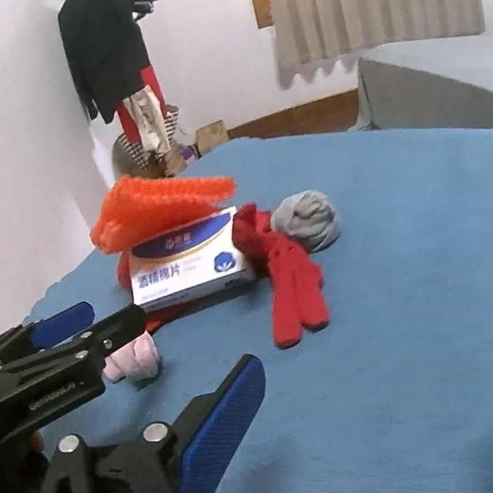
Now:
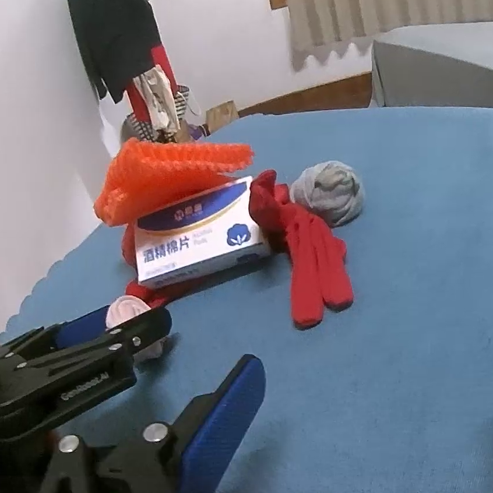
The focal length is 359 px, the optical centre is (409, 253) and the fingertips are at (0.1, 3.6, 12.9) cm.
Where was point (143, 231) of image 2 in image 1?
[137, 258]
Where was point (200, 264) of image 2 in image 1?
[191, 289]
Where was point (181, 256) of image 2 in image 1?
[173, 282]
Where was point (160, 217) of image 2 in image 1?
[152, 246]
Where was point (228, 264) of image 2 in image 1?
[216, 289]
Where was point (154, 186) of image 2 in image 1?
[145, 218]
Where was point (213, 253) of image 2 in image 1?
[202, 279]
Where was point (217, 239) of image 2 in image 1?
[205, 266]
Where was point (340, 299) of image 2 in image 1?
[316, 320]
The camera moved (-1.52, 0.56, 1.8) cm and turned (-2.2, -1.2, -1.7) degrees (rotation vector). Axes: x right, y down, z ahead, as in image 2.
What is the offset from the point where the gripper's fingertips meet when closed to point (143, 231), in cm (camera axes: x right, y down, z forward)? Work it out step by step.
Same point in image 1: (137, 258)
Lens distortion: too large to triangulate
Depth by eye ~ 20.8 cm
Right of the camera ~ -19.3 cm
Down from the camera ~ -1.6 cm
Offset = (right, down, depth) - fingertips = (-19.3, -1.6, 20.8) - (0.1, 3.6, 12.9) = (-19.4, -5.2, 7.9) cm
Between the fingers? no
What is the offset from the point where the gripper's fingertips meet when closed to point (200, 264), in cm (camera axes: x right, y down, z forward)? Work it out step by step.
Same point in image 1: (191, 289)
Lens distortion: too large to triangulate
Depth by eye ~ 21.5 cm
Right of the camera ~ -14.2 cm
Down from the camera ~ 0.8 cm
Offset = (right, down, depth) - fingertips = (-14.2, 0.8, 21.5) - (0.1, 3.6, 12.9) = (-14.3, -2.8, 8.6) cm
Between the fingers? no
